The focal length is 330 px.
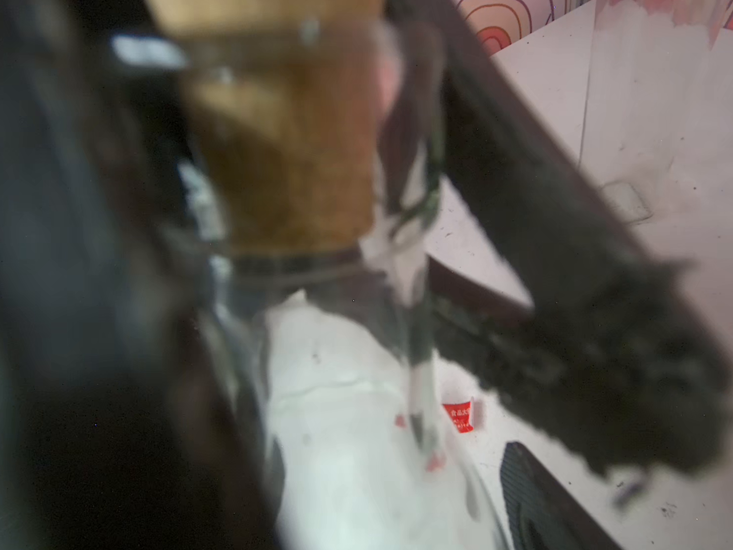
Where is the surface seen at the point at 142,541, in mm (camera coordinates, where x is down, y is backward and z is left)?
(41, -57, 37)

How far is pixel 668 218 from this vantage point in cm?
28.3

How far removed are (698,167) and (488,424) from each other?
305 mm

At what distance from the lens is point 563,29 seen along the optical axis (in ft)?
1.702

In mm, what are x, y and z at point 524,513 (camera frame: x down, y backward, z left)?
(56, -82, -40)

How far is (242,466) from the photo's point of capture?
0.212ft

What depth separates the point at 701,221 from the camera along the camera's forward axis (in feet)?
0.888

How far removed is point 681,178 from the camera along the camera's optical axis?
300 millimetres

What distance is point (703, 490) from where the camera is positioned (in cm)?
18.7

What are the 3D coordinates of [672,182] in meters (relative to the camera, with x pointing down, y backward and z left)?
(-0.082, -0.301, -0.292)

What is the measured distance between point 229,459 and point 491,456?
22.9 cm

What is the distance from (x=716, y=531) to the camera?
0.581ft

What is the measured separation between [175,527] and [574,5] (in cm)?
82.5

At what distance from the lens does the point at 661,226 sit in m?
0.282

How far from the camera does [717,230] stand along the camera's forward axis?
0.860 feet
